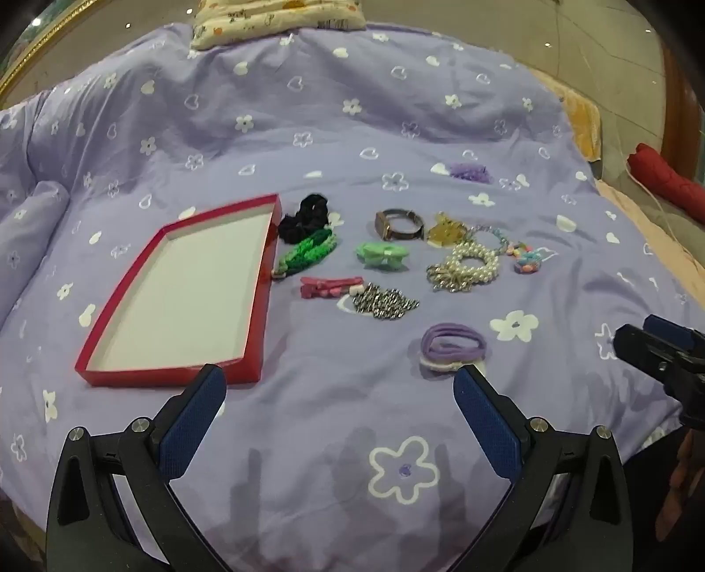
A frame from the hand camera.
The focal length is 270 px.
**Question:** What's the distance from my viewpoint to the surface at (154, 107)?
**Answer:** 41.2cm

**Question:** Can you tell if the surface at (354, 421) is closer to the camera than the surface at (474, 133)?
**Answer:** yes

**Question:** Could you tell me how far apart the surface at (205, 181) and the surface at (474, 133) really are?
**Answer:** 62.2cm

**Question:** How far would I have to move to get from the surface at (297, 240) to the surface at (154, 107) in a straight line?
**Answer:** 53.3cm

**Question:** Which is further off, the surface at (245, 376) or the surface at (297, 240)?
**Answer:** the surface at (297, 240)

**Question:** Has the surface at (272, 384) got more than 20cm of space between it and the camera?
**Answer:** no

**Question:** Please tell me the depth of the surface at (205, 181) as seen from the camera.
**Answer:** 47.6cm

